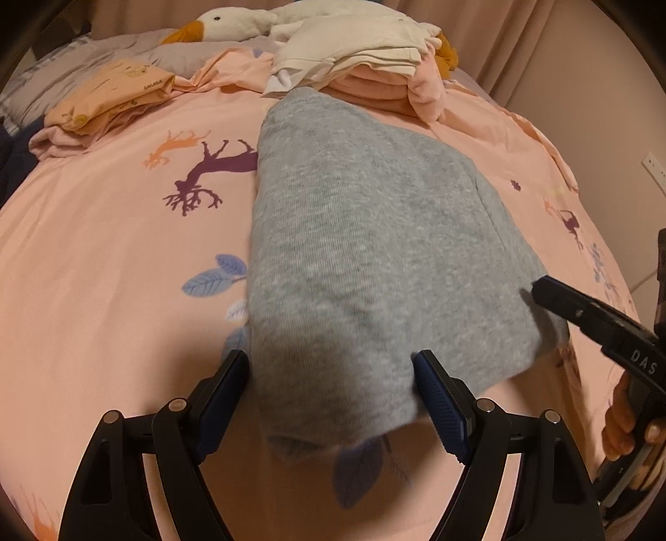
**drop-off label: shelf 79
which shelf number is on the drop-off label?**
Shelf 79

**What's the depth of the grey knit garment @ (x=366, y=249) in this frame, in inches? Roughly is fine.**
approximately 4 in

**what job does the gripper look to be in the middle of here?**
It looks like it's folding a piece of clothing on a bed.

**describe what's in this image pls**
Two black gripper jaws are at a grey piece of fabric on a peach patterned bed, with folded clothes and a white plush toy with an orange beak behind it, and a hand holding a black device marked DAS at the right.

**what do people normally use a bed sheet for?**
It covers a mattress so there's a clean, soft surface to sleep on.

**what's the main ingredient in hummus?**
Chickpeas

